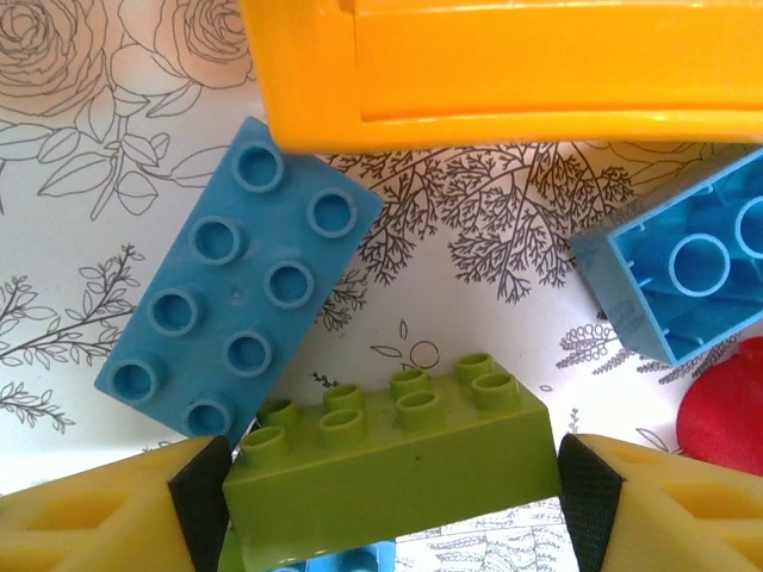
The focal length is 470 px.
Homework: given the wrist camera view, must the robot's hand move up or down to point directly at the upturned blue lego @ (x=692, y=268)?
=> up
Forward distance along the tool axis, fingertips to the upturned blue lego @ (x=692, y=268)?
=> 2.4 centimeters
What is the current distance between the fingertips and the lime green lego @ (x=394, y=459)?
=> 0.8 centimeters
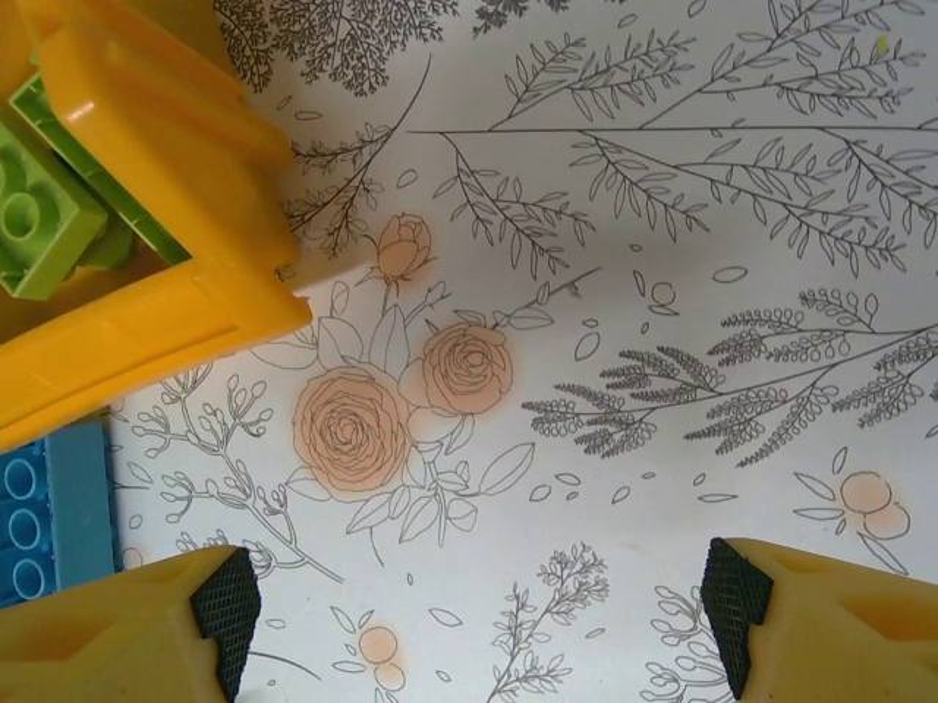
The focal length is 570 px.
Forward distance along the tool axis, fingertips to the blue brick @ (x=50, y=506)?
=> 7.1 centimeters
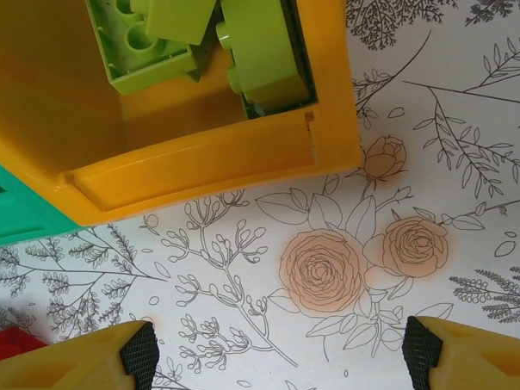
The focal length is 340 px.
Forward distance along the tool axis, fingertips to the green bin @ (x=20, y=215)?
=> 6.1 centimeters
